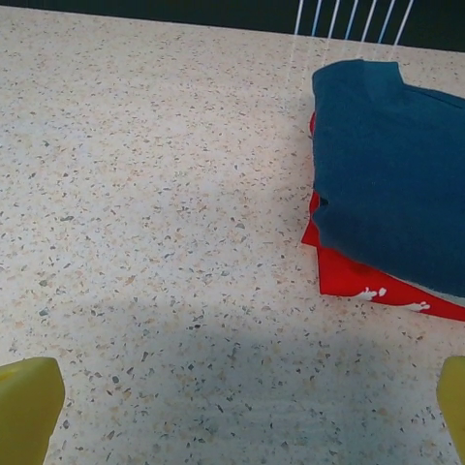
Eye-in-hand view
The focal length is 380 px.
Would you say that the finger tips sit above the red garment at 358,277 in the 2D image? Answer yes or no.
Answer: No.
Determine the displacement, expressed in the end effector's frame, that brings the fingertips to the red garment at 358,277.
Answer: 5.5 cm to the right, then 2.9 cm down, then 9.1 cm forward.
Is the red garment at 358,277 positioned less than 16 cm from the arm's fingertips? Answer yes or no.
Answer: Yes.
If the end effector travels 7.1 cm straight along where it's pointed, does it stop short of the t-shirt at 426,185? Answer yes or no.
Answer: Yes.
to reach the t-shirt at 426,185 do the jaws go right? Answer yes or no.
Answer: Yes.
